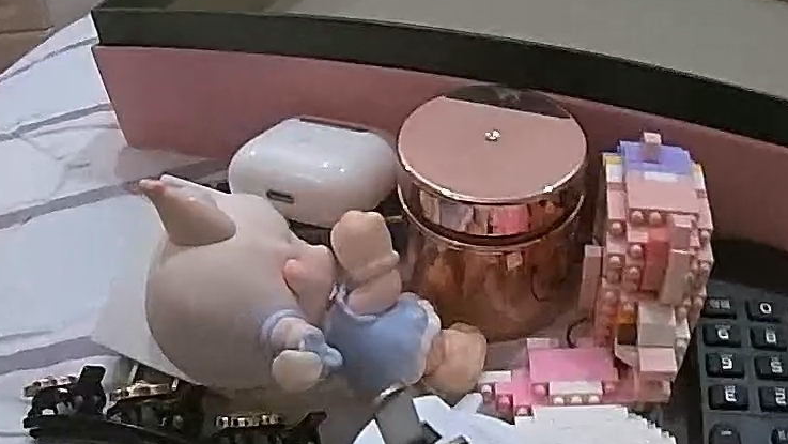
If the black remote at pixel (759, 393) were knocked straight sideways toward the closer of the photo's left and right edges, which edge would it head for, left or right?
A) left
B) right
B
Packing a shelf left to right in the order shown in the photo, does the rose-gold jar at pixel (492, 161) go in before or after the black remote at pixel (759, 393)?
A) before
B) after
A
